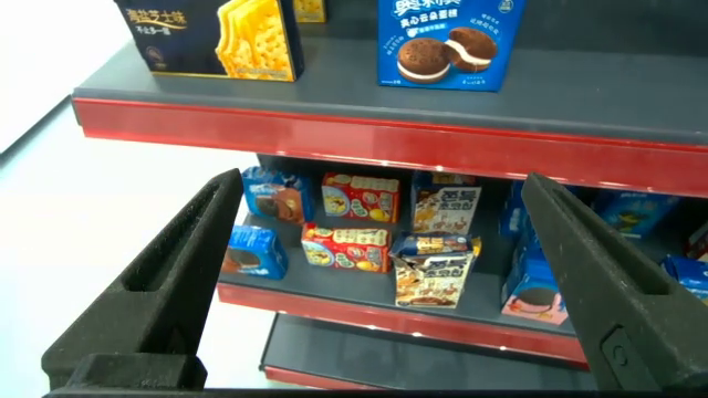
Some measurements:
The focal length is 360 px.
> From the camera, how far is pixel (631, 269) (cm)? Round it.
8 cm.
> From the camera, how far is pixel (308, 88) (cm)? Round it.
32 cm.
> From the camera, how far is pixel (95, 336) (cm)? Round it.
7 cm.
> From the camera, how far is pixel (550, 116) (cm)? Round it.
28 cm.
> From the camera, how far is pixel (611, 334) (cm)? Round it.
8 cm.
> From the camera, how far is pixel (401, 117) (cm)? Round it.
29 cm.
